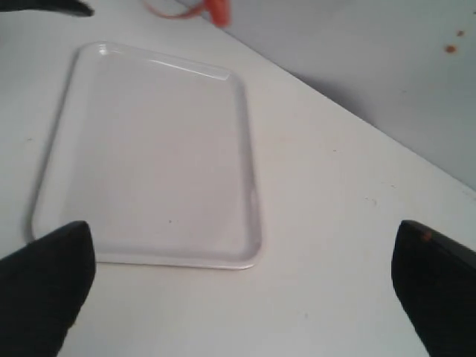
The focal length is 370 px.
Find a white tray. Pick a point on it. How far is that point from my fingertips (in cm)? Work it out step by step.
Where the fingertips would meet: pixel (242, 266), depth ≈ 12.0 cm
White tray: pixel (151, 163), depth ≈ 36.3 cm
Forward = object depth - fingertip depth = 36.3 - 12.0 = 24.3 cm
Right of the fingertips ≈ -8.7 cm
Down from the fingertips ≈ -3.4 cm
Straight-line distance = √(forward² + right² + down²) = √(24.3² + (-8.7)² + (-3.4)²) = 26.0 cm
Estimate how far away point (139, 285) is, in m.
0.293
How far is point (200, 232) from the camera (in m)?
0.336
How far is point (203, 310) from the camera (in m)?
0.298
